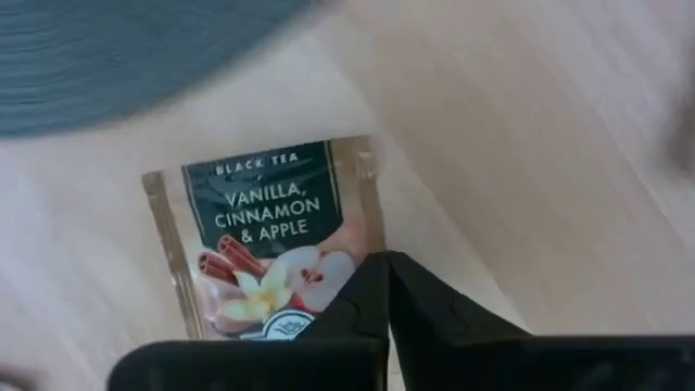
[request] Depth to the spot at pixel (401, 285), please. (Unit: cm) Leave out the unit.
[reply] 8
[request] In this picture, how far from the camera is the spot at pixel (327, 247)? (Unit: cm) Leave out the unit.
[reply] 9
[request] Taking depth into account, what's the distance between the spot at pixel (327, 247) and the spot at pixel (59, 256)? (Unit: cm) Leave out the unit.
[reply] 8
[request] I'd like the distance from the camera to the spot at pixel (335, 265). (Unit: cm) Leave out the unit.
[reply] 9
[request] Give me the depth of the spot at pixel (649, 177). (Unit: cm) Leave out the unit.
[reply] 8
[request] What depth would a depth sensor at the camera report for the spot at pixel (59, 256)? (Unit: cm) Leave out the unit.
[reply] 10
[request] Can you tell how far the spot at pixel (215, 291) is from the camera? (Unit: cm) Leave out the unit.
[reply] 10
